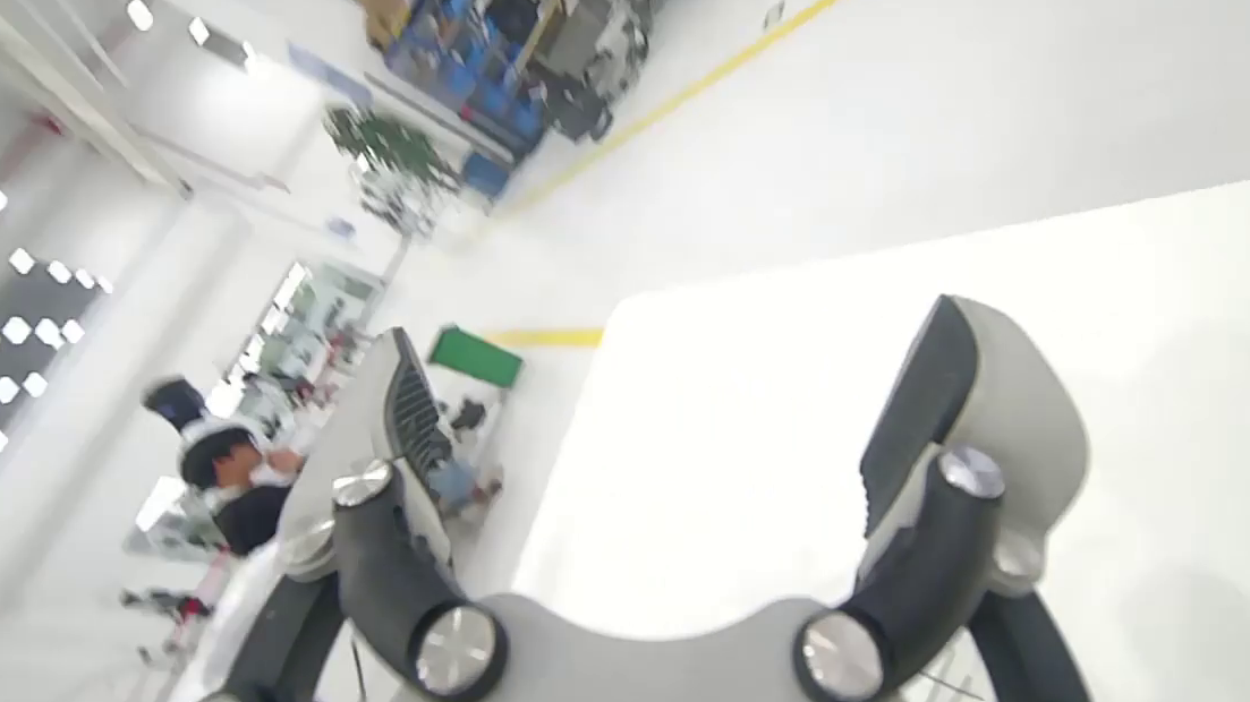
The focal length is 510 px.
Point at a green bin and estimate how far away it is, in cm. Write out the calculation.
Pixel: (461, 352)
Opposite edges: (435, 341), (516, 378)
Span in pixels = √((516 − 435)² + (378 − 341)²) = 89 px
Real span ≈ 49.1 cm
Depth = focal length × real span ÷ span in pixels = 510 × 49.1 ÷ 89 = 281.4 cm
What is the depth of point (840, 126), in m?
1.701
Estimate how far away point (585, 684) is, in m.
0.054
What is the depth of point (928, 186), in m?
1.315
